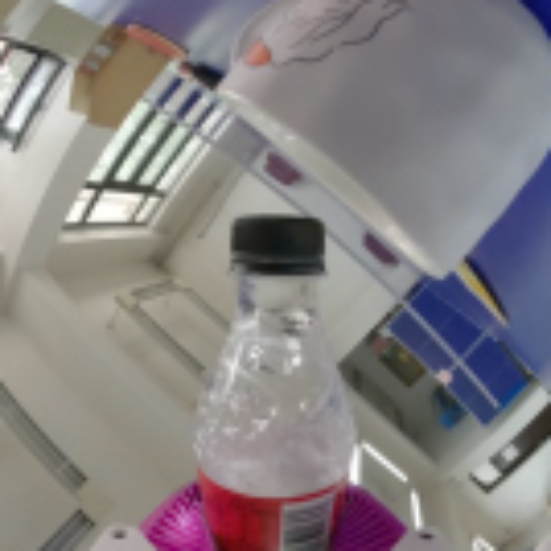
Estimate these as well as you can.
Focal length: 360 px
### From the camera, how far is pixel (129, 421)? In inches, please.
Maybe 118.7 inches.

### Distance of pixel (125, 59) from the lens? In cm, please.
The camera is 68.4 centimeters from pixel (125, 59).

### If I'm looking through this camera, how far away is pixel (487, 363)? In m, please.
Maybe 5.711 meters.

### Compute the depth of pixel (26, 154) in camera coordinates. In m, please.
Around 2.807 meters.

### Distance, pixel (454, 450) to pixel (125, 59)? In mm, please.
I get 8443 millimeters.

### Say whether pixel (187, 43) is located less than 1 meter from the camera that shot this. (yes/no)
Yes

